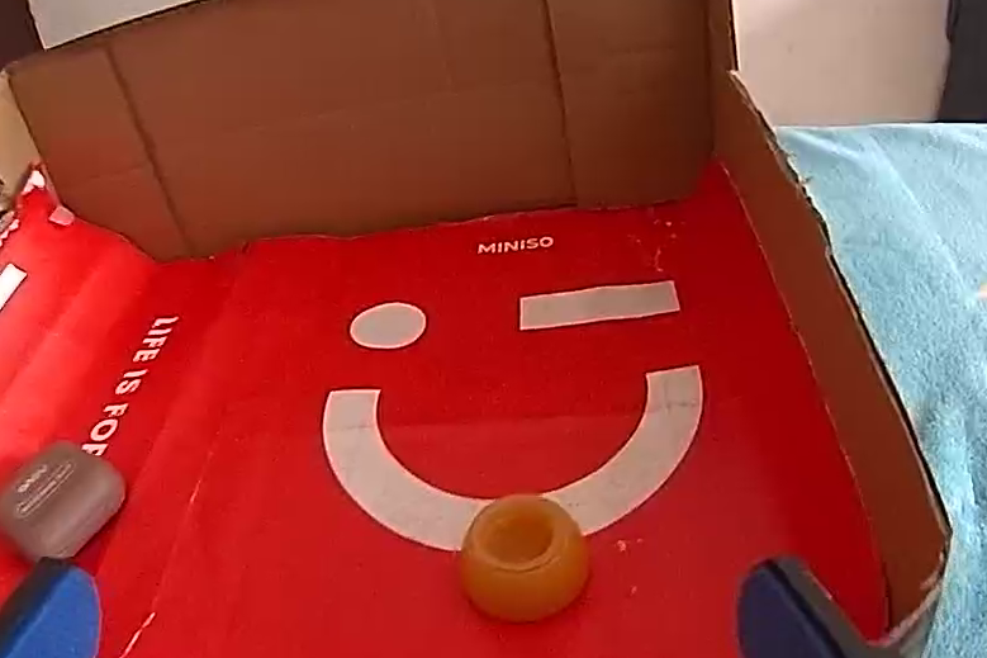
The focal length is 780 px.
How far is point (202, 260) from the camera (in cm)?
41.1
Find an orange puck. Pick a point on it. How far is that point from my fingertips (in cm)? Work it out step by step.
Where the fingertips would meet: pixel (422, 557), depth ≈ 12.9 cm
Orange puck: pixel (522, 545), depth ≈ 20.8 cm
Forward = object depth − fingertip depth = 20.8 − 12.9 = 7.9 cm
Right of the fingertips ≈ 2.8 cm
Down from the fingertips ≈ 1.9 cm
Straight-line distance = √(forward² + right² + down²) = √(7.9² + 2.8² + 1.9²) = 8.6 cm
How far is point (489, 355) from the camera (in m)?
0.301
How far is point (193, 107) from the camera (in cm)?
35.9
